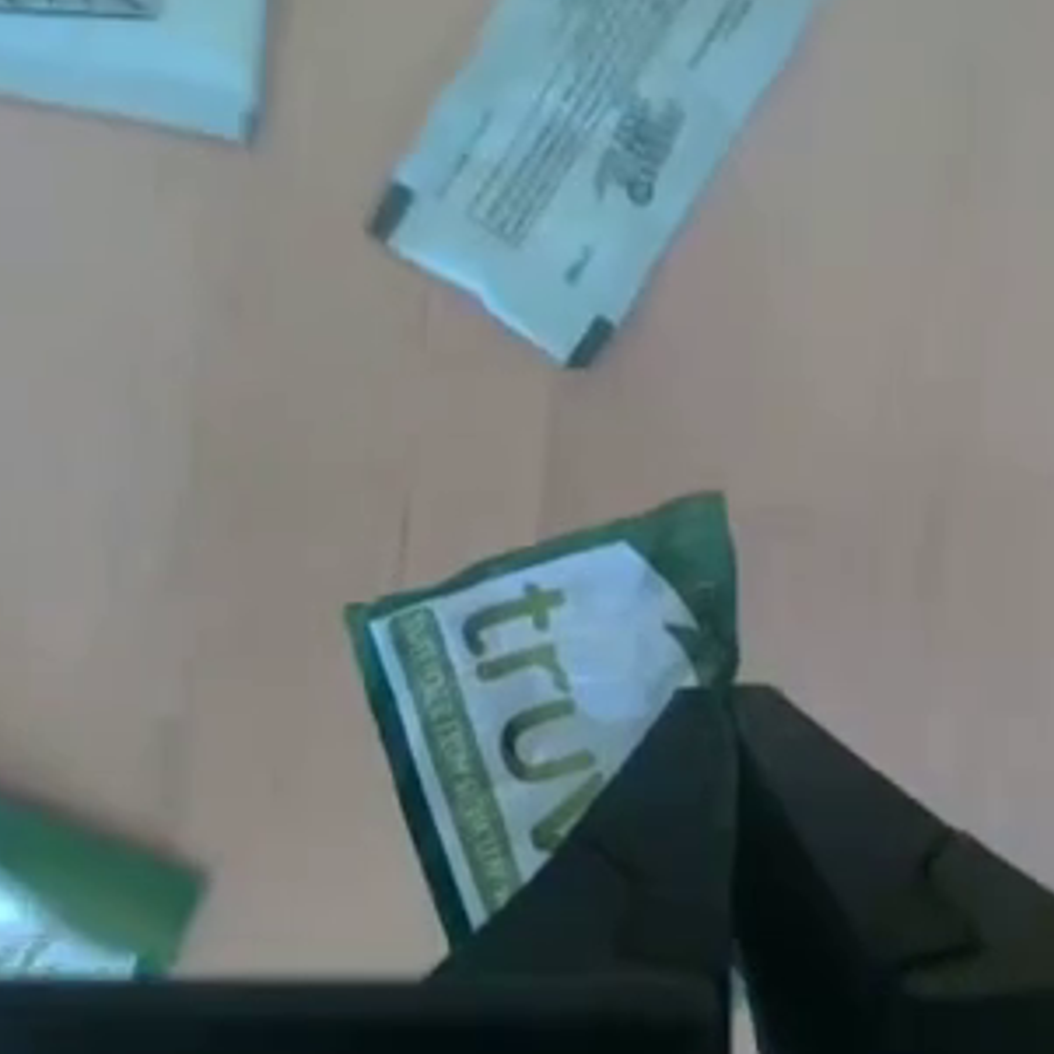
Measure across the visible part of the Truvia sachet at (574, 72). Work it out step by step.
Physical size ≈ 3.4 cm
Edges: (488, 18), (716, 161)
Size in pixels = √((716 − 488)² + (161 − 18)²) = 269 px
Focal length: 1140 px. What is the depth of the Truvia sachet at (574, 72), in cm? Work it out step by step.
Distance from the camera = focal length × physical size / size in pixels = 1140 × 3.4 / 269 = 14.4 cm
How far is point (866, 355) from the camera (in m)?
0.15
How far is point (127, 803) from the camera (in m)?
0.16
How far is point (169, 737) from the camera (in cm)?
16.2
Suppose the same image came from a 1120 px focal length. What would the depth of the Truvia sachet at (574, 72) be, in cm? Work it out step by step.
Distance from the camera = focal length × physical size / size in pixels = 1120 × 3.4 / 269 = 14.2 cm
